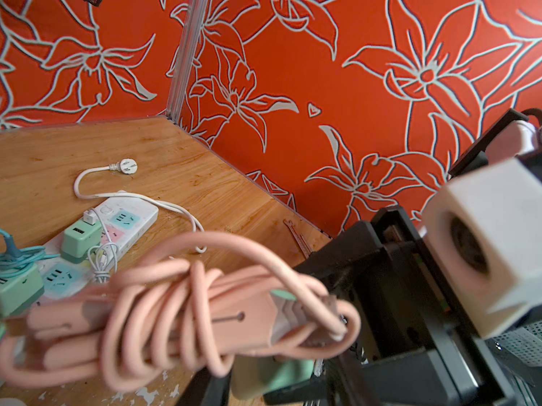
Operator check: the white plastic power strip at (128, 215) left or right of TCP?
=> left
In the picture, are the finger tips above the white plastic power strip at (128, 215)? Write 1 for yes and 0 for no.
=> 0
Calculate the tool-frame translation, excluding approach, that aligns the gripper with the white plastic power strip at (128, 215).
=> 0.256 m left, 0.113 m down
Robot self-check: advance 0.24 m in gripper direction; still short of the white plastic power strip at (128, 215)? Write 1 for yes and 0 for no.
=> 1
